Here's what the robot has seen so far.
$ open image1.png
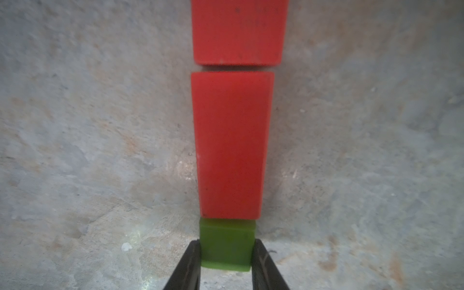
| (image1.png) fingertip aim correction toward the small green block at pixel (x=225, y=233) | 0.0 inches to the left, 0.6 inches up. |
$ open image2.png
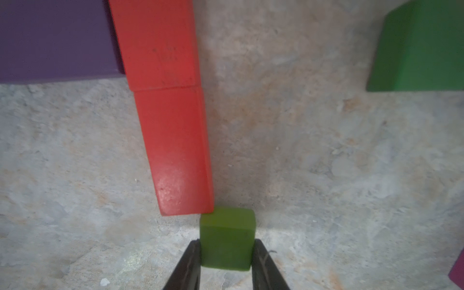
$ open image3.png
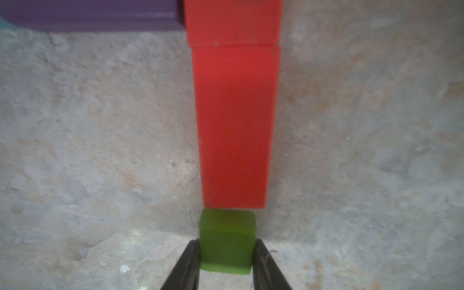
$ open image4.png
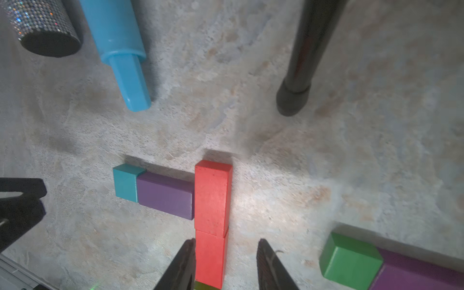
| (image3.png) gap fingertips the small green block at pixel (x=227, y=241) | 0.5 inches. |
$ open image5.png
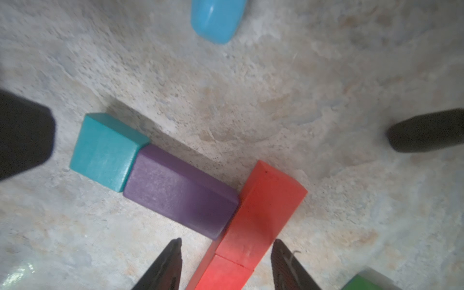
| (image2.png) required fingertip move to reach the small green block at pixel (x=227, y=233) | 0.0 inches to the right, 0.5 inches up, 0.2 inches back. |
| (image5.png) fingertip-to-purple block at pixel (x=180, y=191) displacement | 1.0 inches to the left, 1.1 inches up, 0.4 inches forward. |
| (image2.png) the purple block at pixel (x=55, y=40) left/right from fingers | 2.7 inches to the left. |
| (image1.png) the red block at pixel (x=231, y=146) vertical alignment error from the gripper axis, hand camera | 2.4 inches up. |
